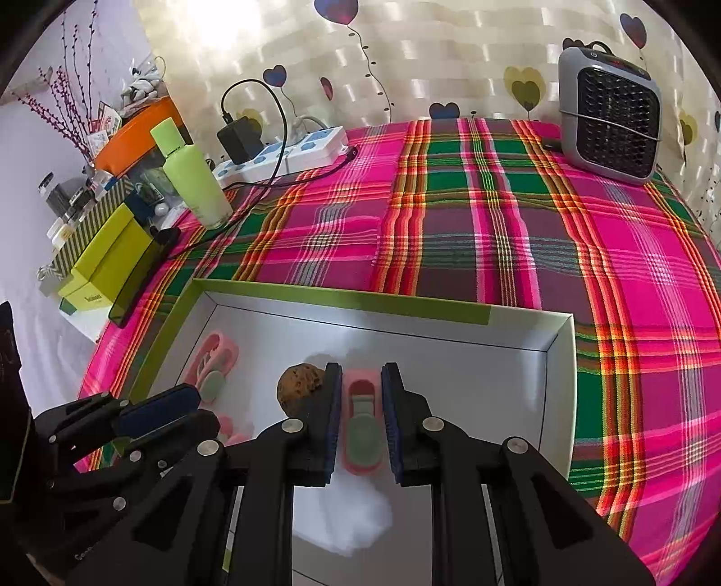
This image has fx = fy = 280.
Which one is deeper in the image, the spot at (167, 193) or the spot at (316, 510)?
spot at (167, 193)

Which one is deeper in the image, the spot at (175, 361) or the spot at (417, 80)?
spot at (417, 80)

Which one is deeper in the image, the spot at (560, 285) or the spot at (570, 373)?
spot at (560, 285)

In this photo, does the spot at (267, 144) lie less than 320mm from the point the shot was taken from? True or false?
False

